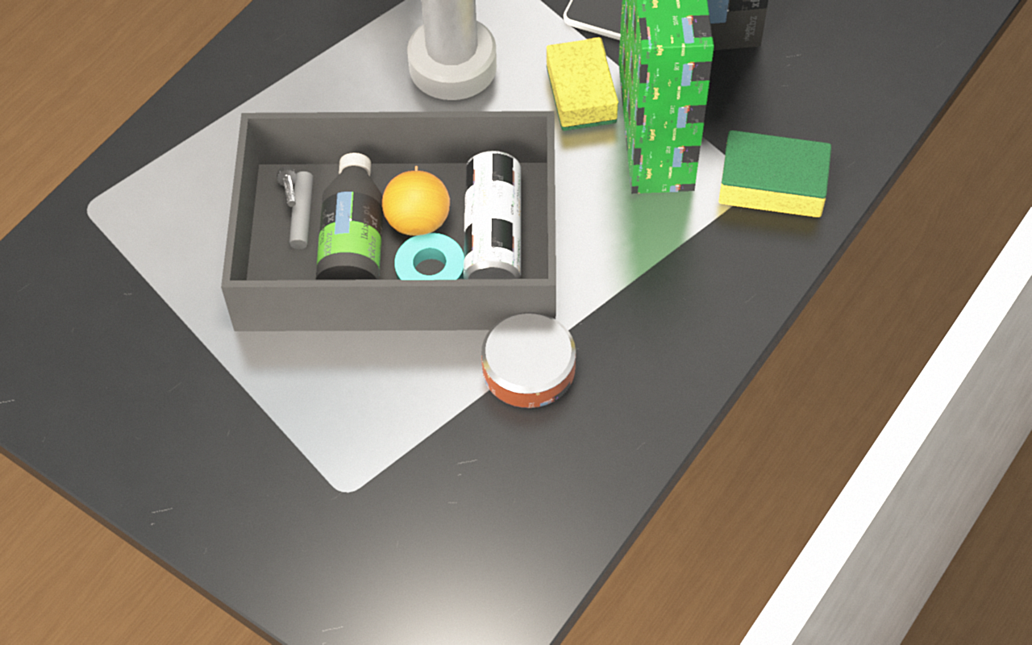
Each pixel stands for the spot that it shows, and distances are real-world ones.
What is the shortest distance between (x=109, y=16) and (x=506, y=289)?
1.429 meters

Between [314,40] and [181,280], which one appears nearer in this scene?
[181,280]

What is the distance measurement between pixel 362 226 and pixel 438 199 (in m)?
0.075

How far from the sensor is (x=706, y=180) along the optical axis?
1.634 m

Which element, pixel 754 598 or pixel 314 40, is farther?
pixel 754 598

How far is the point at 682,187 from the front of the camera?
1.620 metres

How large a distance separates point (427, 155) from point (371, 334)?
0.668 ft

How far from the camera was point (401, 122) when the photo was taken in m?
1.591

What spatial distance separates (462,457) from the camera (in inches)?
58.11

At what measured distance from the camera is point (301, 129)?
1601mm

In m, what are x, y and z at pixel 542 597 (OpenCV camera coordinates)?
(0.022, 0.233, 1.404)

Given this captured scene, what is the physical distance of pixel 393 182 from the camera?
155.0cm

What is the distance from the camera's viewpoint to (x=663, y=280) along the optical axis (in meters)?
1.573

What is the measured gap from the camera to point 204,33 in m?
2.652

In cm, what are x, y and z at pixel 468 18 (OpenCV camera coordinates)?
(-4.7, -29.8, 162.4)

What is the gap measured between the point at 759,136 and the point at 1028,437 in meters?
0.847

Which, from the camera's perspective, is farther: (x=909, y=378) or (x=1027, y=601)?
(x=909, y=378)
